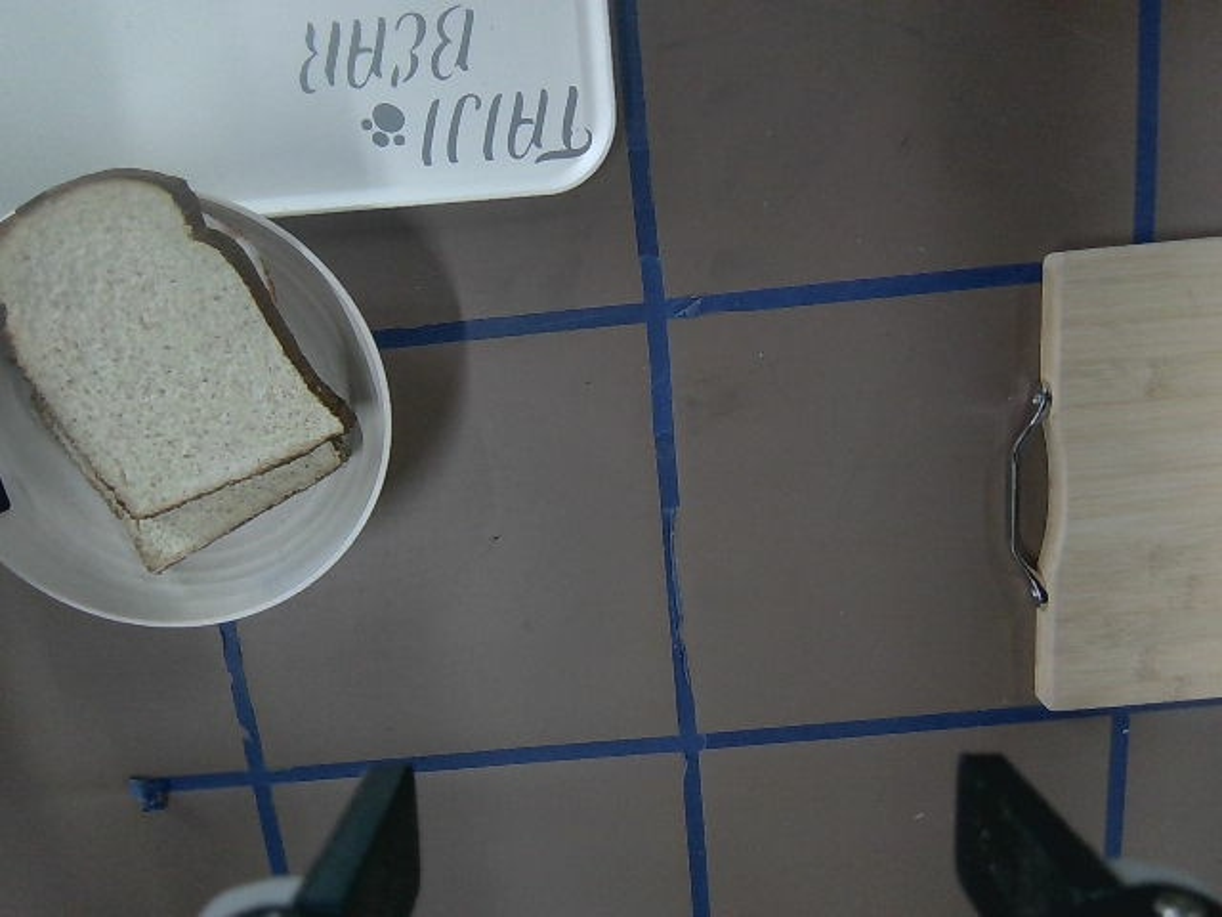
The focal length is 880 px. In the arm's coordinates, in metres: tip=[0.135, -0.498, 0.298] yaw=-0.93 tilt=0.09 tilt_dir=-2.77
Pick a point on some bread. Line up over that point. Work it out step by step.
Bread: pixel (176, 386)
Going straight down, the gripper lands at: (654, 465)
Gap right in the picture ≈ -0.192 m
Gap up in the picture ≈ 0.054 m
Picture right, in the arm's axes = (cos(yaw), sin(yaw)) = (cos(-0.93), sin(-0.93)) = (0.598, -0.802)
Picture up, in the arm's axes = (-sin(yaw), cos(yaw)) = (0.802, 0.598)
Move = gap right * picture right + gap up * picture up = -0.192 * (0.598, -0.802) + 0.054 * (0.802, 0.598) = (-0.072, 0.186) m
New position = tip + move = (0.135, -0.498) + (-0.072, 0.186) = (0.063, -0.312) m
Distance to move = sqrt((-0.072)^2 + 0.186^2) = 0.199 m
Lined up before moving (within 0.02 m)? 0.199 >= 0.02, so no
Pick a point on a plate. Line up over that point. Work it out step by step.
Plate: pixel (65, 545)
Going straight down, the gripper lands at: (654, 465)
Gap right in the picture ≈ -0.291 m
Gap up in the picture ≈ -0.031 m
Picture right, in the arm's axes = (cos(yaw), sin(yaw)) = (cos(-0.93), sin(-0.93)) = (0.598, -0.802)
Picture up, in the arm's axes = (-sin(yaw), cos(yaw)) = (0.802, 0.598)
Move = gap right * picture right + gap up * picture up = -0.291 * (0.598, -0.802) + (-0.031) * (0.802, 0.598) = (-0.199, 0.215) m
New position = tip + move = (0.135, -0.498) + (-0.199, 0.215) = (-0.064, -0.283) m
Distance to move = sqrt((-0.199)^2 + 0.215^2) = 0.293 m
Lined up before moving (within 0.02 m)? 0.293 >= 0.02, so no
